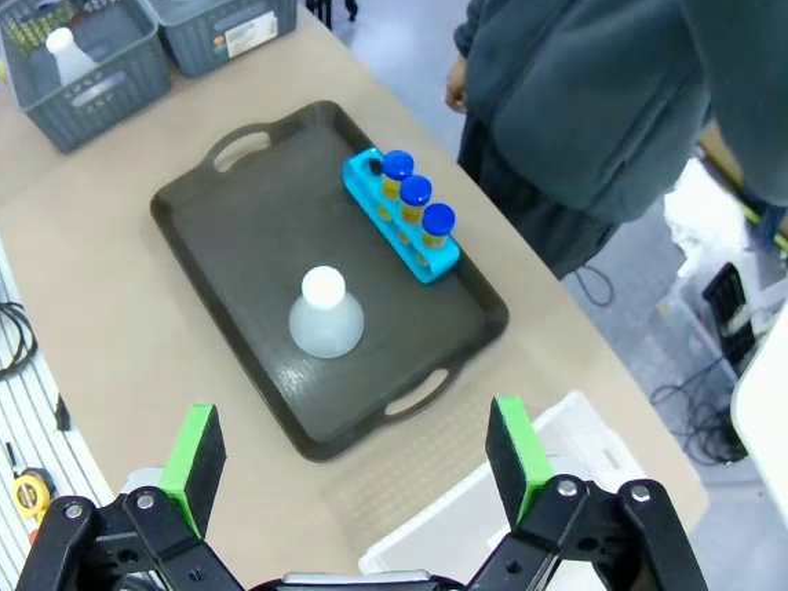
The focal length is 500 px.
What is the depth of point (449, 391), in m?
0.552
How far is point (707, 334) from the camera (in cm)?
136.0
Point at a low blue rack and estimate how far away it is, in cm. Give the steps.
Pixel: (427, 263)
Opposite edges: (354, 157), (446, 272)
Span in pixels = sqrt((446 - 354)^2 + (272 - 157)^2) = 147 px
Real span ≈ 17.4 cm
Depth = focal length * real span / span in pixels = 500 * 17.4 / 147 = 59.2 cm
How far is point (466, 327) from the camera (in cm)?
57.5
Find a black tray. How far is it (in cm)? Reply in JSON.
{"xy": [247, 226], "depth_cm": 61.4}
